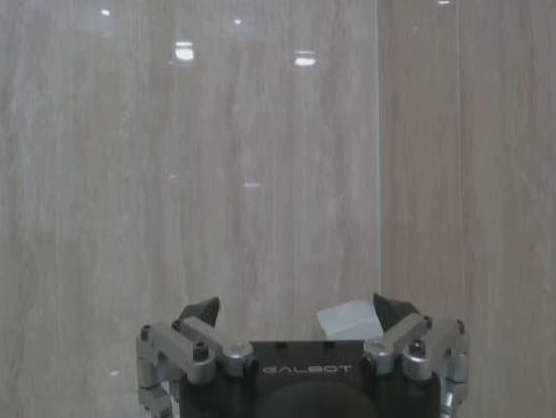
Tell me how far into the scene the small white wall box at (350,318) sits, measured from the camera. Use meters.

About 0.536 meters.

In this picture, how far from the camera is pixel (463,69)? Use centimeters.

Approximately 40.2 centimeters.

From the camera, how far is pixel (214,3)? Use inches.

24.3 inches or so.

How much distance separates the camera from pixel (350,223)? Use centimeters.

It's 64.2 centimeters away.

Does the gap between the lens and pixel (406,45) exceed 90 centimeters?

Nope

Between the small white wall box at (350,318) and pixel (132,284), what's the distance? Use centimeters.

About 39.4 centimeters apart.

